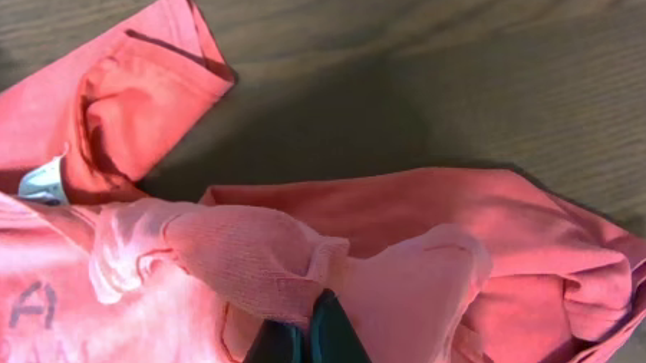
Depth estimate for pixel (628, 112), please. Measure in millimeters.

296

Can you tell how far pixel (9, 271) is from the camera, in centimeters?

29.6

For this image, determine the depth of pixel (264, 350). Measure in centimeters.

7.0

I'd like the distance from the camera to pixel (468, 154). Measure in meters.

0.301

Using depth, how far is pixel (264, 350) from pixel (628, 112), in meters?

0.309

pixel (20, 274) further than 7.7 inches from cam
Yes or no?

Yes

